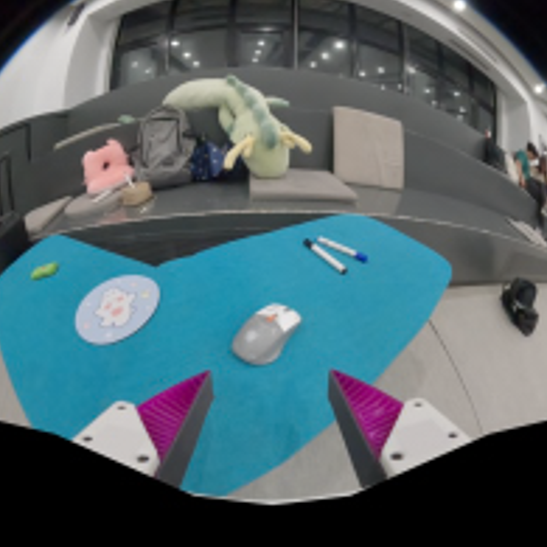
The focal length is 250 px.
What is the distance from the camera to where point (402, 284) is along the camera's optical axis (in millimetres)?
524

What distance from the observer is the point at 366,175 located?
128.0 cm

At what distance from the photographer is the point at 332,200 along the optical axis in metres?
0.986

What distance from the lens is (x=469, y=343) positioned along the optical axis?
0.896 m

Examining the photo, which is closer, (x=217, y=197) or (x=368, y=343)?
(x=368, y=343)

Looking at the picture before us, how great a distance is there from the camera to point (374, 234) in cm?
73.5

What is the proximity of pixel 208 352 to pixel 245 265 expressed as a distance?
9.73 inches

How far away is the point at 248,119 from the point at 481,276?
1.675 metres

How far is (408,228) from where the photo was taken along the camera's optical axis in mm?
939

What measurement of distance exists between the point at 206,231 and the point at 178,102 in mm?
965

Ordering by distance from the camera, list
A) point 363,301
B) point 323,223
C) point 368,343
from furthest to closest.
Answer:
point 323,223
point 363,301
point 368,343

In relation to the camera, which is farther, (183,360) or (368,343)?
(368,343)

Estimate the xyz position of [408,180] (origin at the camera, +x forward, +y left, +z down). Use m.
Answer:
(1.402, -0.912, -0.637)

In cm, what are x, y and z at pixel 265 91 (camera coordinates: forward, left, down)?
(146.8, 6.1, -137.9)

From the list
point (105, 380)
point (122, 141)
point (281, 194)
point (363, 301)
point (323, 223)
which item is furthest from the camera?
point (122, 141)

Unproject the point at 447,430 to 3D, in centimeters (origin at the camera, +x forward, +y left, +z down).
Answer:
(6.4, -7.2, 6.4)

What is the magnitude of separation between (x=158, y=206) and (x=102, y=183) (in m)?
0.459

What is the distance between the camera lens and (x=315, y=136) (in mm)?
1233

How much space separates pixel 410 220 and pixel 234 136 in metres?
0.848

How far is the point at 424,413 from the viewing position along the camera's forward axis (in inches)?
3.27

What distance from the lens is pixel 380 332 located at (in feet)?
1.320

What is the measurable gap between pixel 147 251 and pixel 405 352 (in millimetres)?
1128

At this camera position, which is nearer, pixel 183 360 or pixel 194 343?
pixel 183 360
